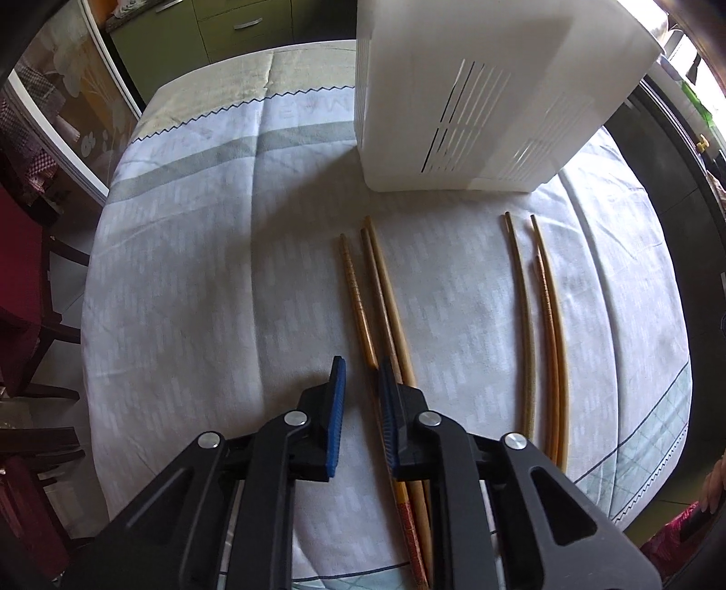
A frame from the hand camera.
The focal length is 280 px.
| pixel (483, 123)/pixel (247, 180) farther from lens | Pixel (247, 180) |
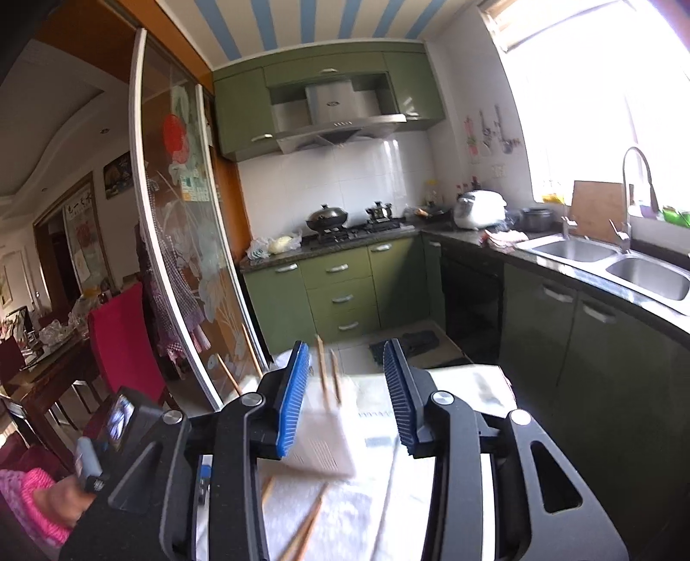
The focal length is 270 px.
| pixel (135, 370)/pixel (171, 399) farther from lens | Pixel (171, 399) |
